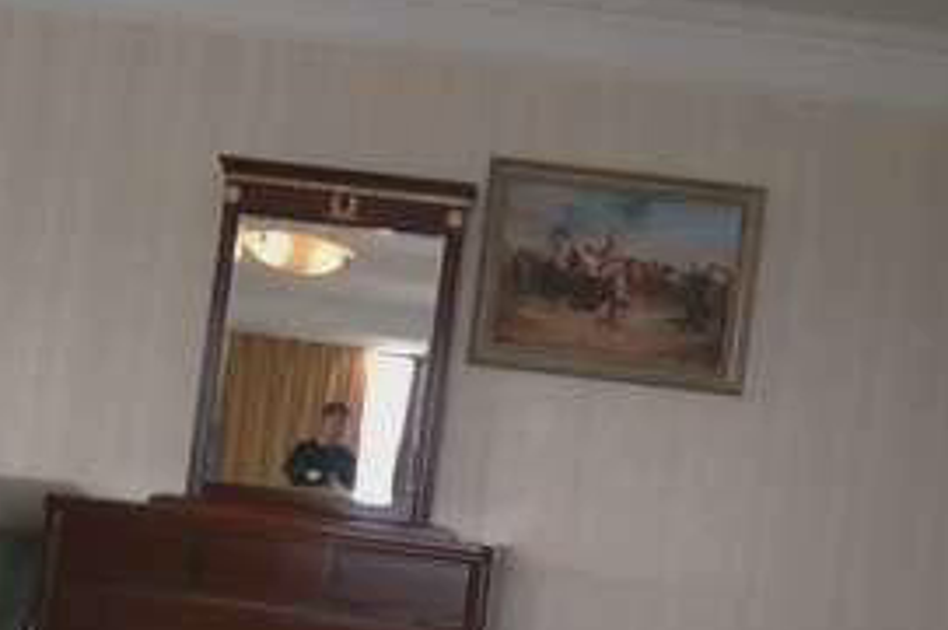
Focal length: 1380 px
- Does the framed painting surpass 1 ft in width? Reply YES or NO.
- YES.
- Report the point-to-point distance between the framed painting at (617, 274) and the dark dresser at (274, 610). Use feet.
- ~4.4 ft.
